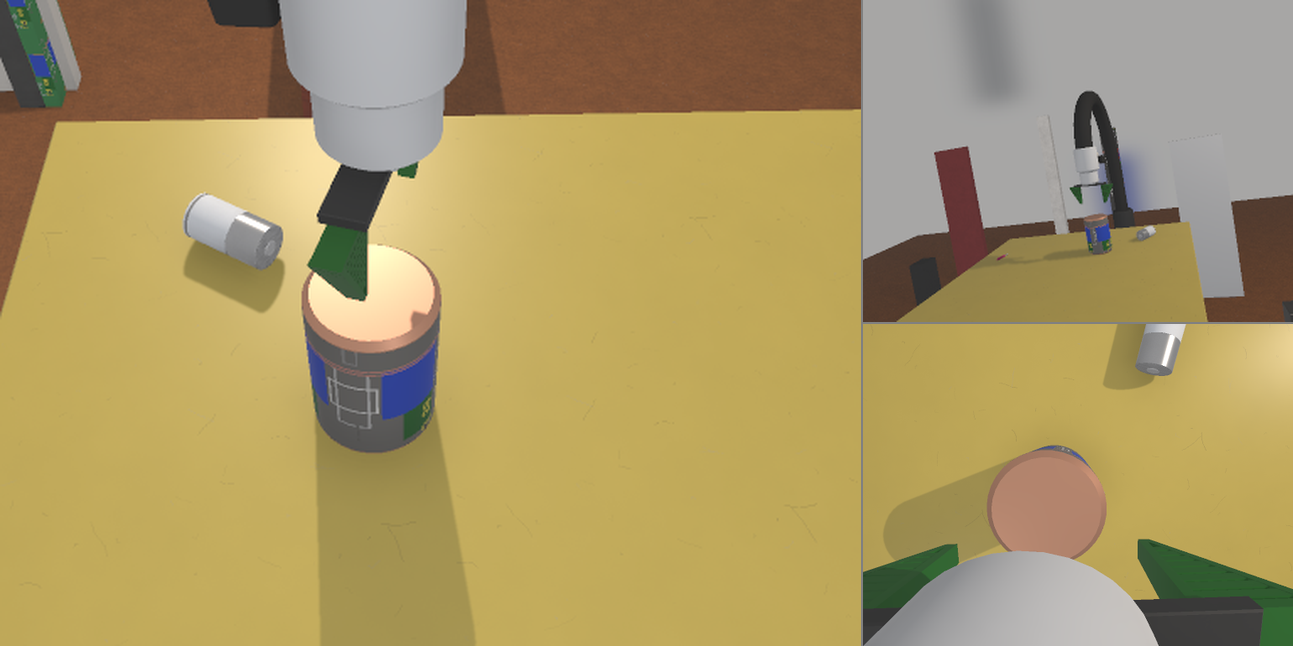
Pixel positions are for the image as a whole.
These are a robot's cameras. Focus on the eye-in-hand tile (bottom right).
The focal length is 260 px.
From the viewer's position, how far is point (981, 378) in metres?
0.247

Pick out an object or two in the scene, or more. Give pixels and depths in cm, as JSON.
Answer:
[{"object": "battery", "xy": [1159, 348], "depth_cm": 21.8}, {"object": "can", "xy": [1047, 503], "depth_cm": 15.8}]

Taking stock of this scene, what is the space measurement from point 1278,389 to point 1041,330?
0.237 m

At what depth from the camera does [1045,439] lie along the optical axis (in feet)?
0.851

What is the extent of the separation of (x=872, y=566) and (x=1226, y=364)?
0.412 metres

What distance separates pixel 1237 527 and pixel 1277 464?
0.251 ft

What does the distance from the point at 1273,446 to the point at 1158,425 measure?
0.123 m

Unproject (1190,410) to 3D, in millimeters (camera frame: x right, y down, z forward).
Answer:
(110, -74, 260)

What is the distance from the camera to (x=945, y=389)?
0.248 m

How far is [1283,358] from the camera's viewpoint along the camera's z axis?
25.5 centimetres

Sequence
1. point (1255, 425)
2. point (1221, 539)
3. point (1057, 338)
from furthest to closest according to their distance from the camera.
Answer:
point (1221, 539), point (1255, 425), point (1057, 338)

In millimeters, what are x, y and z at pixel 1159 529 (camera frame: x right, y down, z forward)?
(87, 48, 281)

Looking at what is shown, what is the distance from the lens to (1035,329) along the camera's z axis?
0.792ft

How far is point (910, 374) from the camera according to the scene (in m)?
0.244

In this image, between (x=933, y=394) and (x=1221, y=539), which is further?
(x=1221, y=539)

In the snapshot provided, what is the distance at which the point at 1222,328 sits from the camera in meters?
0.248

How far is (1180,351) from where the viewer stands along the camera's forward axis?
250mm

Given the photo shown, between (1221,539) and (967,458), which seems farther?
(1221,539)
